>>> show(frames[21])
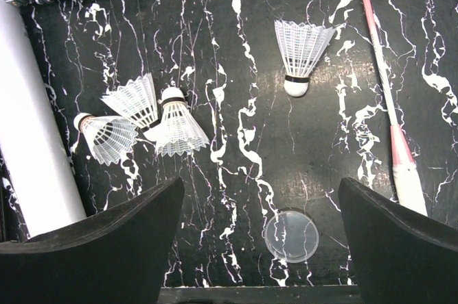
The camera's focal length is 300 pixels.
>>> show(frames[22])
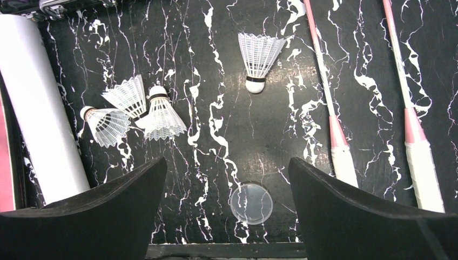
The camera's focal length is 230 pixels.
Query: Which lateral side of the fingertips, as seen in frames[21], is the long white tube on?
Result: left
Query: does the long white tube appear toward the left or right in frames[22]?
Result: left
